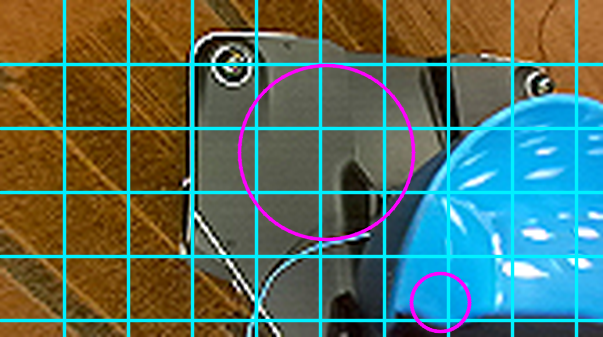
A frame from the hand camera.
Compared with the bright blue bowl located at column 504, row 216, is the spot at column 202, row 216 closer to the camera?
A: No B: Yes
A
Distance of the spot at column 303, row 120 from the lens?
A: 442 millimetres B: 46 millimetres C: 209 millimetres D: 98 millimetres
A
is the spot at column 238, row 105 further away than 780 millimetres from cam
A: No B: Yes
A
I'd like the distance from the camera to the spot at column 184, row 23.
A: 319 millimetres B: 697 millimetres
B
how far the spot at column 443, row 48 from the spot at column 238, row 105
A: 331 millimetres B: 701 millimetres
B
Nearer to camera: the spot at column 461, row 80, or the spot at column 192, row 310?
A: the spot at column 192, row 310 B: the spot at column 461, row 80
B
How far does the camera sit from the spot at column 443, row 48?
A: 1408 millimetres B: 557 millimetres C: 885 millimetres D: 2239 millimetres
C
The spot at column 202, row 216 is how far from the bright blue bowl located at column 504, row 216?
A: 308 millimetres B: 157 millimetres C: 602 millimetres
A
